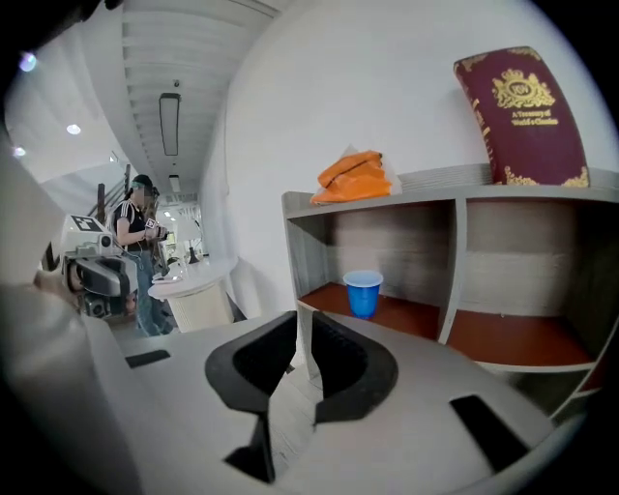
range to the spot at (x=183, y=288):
51.3 cm
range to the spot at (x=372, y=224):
31.8 cm
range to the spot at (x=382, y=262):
31.4 cm
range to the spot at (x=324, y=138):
36.2 cm
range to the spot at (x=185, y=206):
428.6 cm
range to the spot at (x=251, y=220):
81.9 cm
